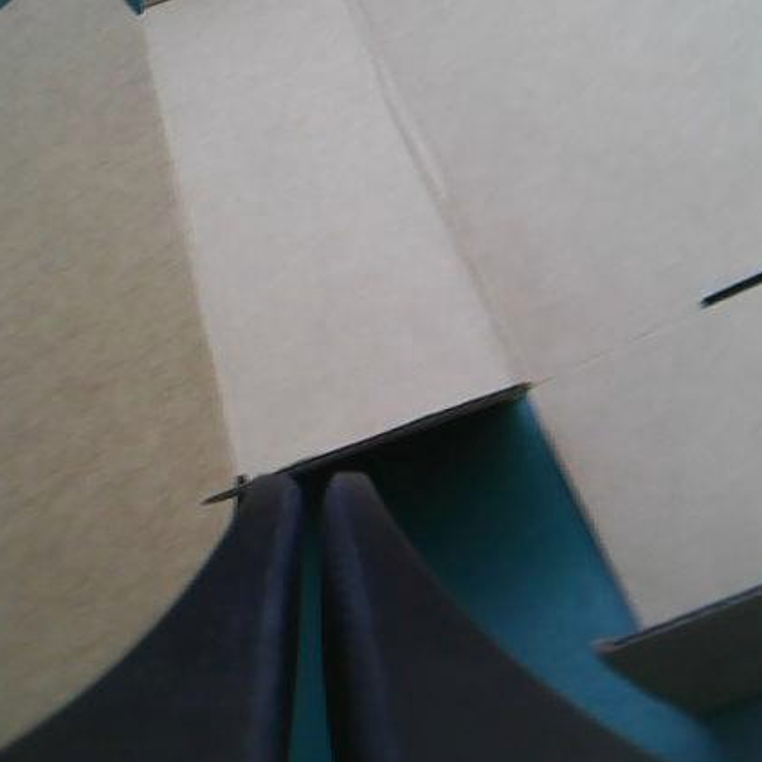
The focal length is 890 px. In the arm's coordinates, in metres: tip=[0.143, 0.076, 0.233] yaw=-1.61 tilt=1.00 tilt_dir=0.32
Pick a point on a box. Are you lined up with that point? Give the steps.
Box: pixel (298, 236)
Where the gripper would land if lowered vertically: (571, 696)
Offset right in the picture ≈ -0.082 m
Offset up in the picture ≈ 0.172 m
Picture right, in the arm's axes = (cos(yaw), sin(yaw)) = (cos(-1.61), sin(-1.61)) = (-0.039, -0.999)
Picture up, in the arm's axes = (-sin(yaw), cos(yaw)) = (0.999, -0.039)
Move = offset right × picture right + offset up × picture up = -0.082 × (-0.039, -0.999) + 0.172 × (0.999, -0.039) = (0.175, 0.075) m
Goal = tip + move = (0.143, 0.076) + (0.175, 0.075) = (0.318, 0.151) m
Length of the move = √(0.175² + 0.075²) = 0.190 m
Lined up (within 0.02 m)? 0.190 ≥ 0.02, so no
